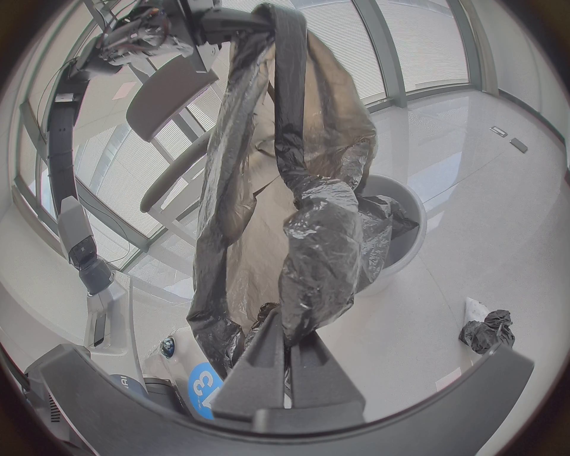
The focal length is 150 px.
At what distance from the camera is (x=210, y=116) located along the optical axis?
34.15 inches

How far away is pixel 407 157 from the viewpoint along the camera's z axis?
1.784 feet

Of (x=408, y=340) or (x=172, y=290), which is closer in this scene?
(x=408, y=340)

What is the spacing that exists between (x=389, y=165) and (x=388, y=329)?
0.63 metres

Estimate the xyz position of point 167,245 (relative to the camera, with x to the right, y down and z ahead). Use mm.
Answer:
(-1043, 149, 1153)

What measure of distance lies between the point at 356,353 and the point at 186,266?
0.96m

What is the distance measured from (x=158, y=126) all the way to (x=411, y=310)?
1.03 m

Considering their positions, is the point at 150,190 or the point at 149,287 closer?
the point at 150,190

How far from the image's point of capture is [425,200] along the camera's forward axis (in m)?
0.41

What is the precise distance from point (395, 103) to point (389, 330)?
147.9 centimetres

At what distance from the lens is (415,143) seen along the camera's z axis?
0.56m

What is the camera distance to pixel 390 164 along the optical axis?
572mm

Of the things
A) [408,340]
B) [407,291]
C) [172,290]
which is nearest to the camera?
[408,340]

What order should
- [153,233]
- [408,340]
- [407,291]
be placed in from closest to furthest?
[408,340] → [407,291] → [153,233]

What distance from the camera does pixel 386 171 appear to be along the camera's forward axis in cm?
56.3

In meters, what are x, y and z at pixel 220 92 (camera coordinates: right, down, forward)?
(-0.272, -0.569, 0.482)

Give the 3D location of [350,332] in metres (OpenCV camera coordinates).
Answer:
(0.165, 0.265, 0.324)

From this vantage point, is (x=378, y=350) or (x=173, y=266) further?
(x=173, y=266)

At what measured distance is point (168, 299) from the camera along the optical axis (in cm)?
72.7

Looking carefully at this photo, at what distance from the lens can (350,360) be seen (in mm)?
281

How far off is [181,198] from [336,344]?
1.735 feet

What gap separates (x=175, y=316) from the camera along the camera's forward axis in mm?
622

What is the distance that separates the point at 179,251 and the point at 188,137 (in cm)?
79.6
